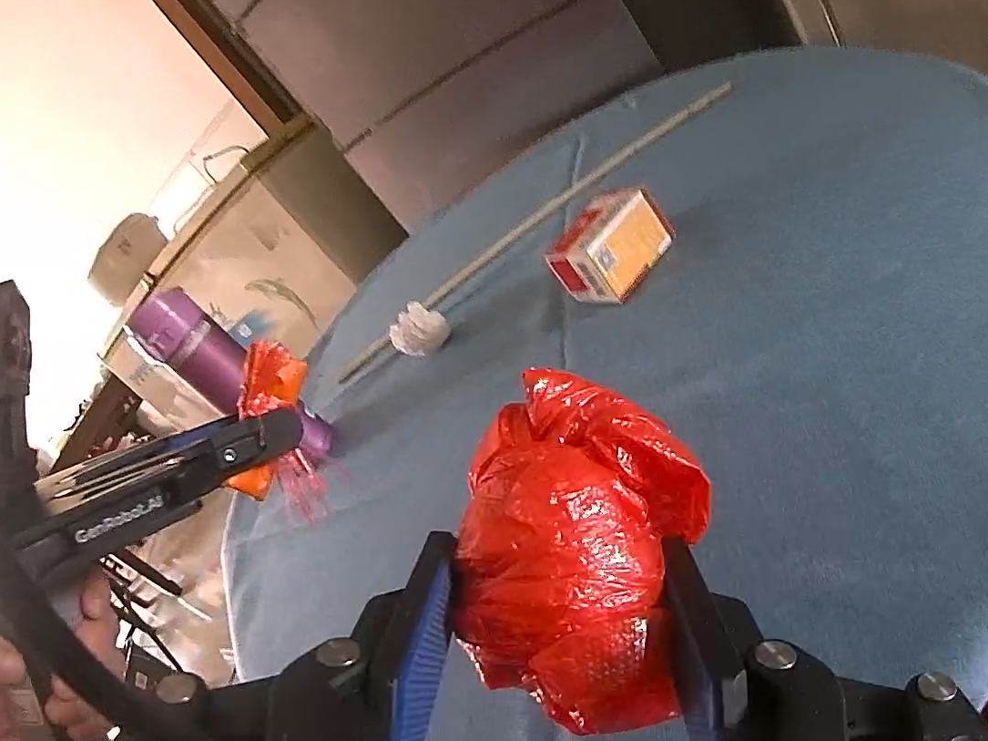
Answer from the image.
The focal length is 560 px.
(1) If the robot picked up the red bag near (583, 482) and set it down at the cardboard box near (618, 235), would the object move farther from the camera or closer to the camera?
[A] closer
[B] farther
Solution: B
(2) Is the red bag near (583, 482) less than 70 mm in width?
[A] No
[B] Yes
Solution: B
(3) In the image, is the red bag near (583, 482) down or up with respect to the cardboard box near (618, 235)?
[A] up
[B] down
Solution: B
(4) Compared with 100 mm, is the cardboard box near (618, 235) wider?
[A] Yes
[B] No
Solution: B
